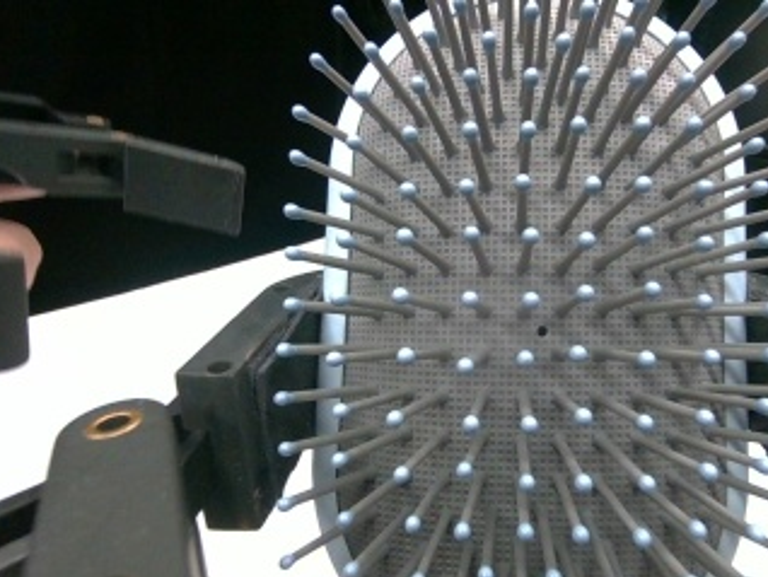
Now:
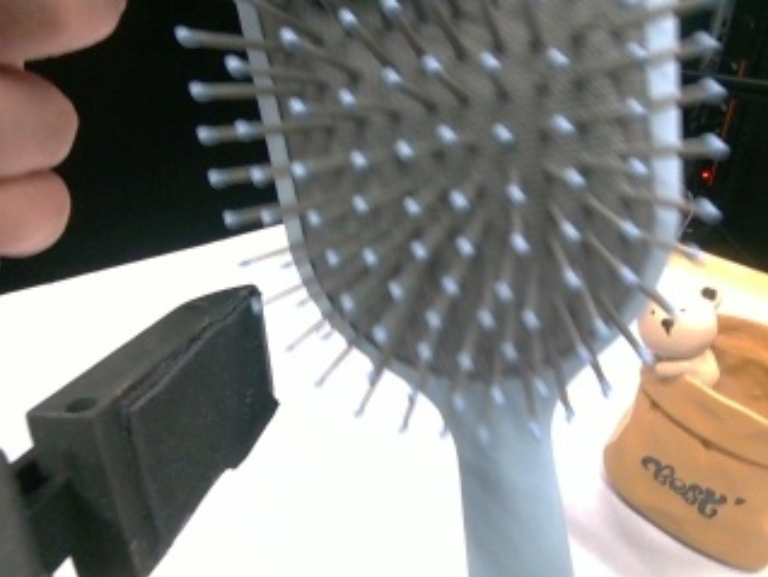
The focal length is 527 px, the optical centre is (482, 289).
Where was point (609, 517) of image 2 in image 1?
hidden
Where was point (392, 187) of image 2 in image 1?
moved
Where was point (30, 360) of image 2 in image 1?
out of view
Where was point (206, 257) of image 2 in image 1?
[124, 307]
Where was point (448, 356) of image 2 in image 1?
moved
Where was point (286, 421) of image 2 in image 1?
hidden
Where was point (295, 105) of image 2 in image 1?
moved
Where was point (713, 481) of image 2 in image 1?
hidden
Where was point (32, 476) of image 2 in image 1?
on the gripper
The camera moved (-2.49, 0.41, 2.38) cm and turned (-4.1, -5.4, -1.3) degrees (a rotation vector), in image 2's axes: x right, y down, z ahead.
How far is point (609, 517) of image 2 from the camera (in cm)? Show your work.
Match in image 1: hidden, so can't triangulate
Estimated depth ≈ 22.7 cm
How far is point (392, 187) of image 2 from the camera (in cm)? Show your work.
Match in image 1: it moved, so can't triangulate
Estimated depth ≈ 7.7 cm
